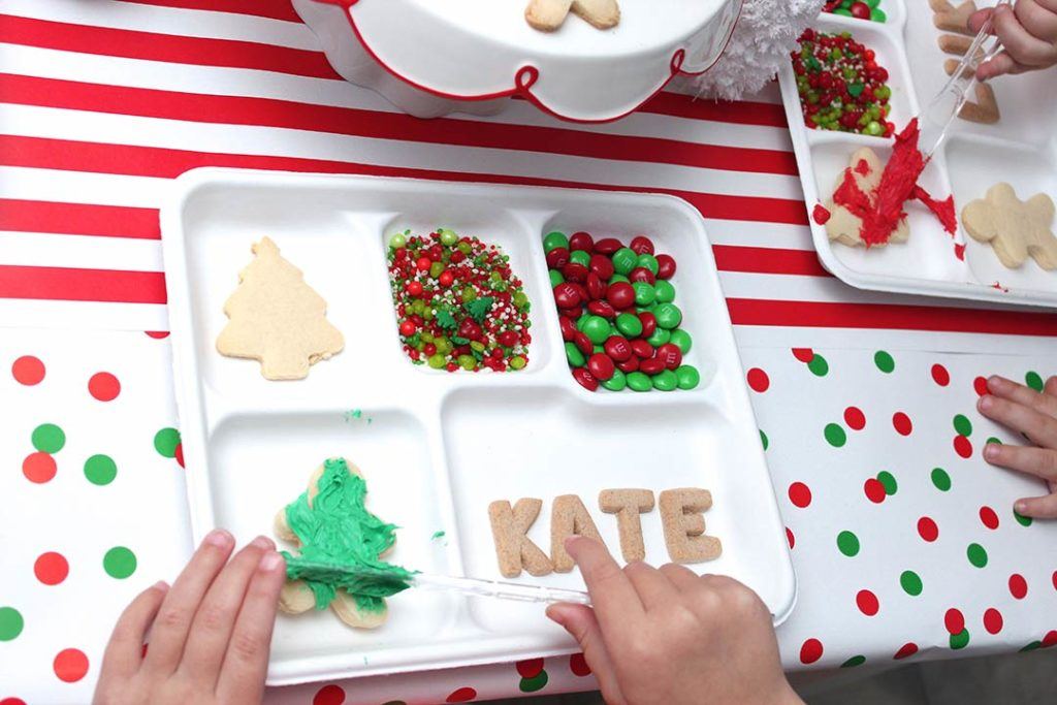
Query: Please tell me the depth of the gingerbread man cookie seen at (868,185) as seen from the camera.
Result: It's about 81.4 centimeters away.
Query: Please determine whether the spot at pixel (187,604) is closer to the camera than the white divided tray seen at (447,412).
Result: Yes.
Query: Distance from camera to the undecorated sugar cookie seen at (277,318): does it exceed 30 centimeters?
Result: Yes.
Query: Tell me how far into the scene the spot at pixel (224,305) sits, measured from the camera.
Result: Estimated at 65.8 centimeters.
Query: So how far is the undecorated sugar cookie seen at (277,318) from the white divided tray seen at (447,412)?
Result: roughly 8.6 centimeters
